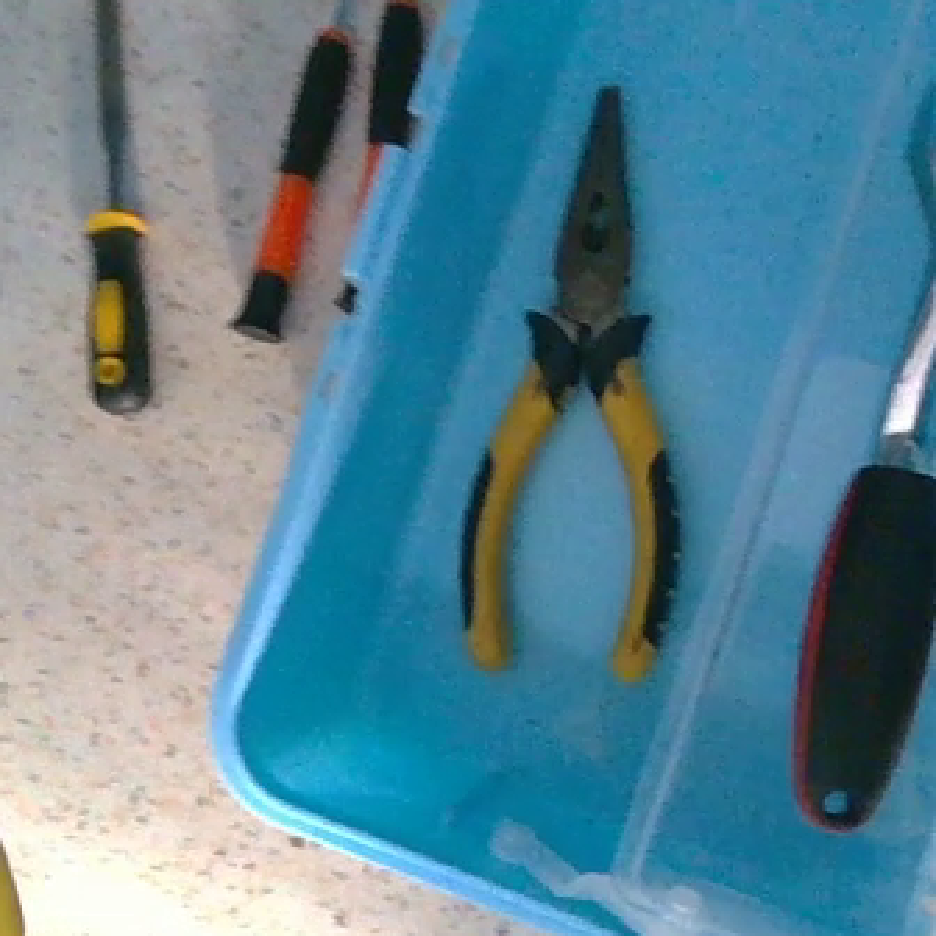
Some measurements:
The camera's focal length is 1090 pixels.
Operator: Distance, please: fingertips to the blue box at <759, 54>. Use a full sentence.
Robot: From the fingertips, the distance to the blue box at <759, 54> comes to 26.8 centimetres.
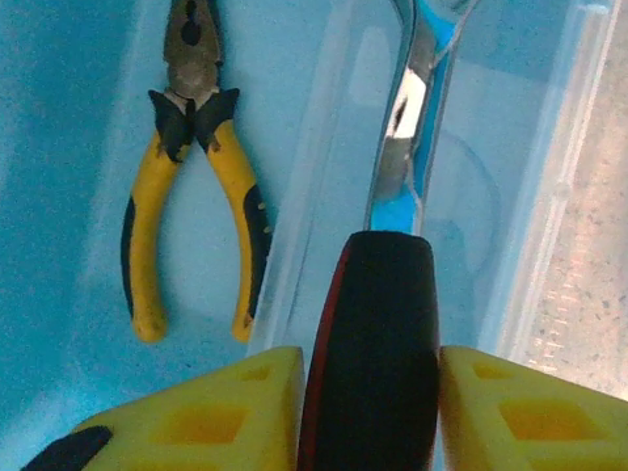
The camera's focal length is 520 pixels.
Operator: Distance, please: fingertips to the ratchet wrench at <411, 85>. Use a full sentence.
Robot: From the fingertips, the distance to the ratchet wrench at <411, 85> comes to 6.4 centimetres.
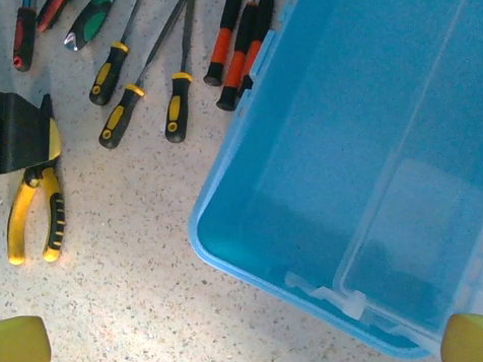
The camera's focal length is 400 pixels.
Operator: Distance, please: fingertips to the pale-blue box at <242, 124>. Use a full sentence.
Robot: From the fingertips, the distance to the pale-blue box at <242, 124> comes to 17.5 centimetres.
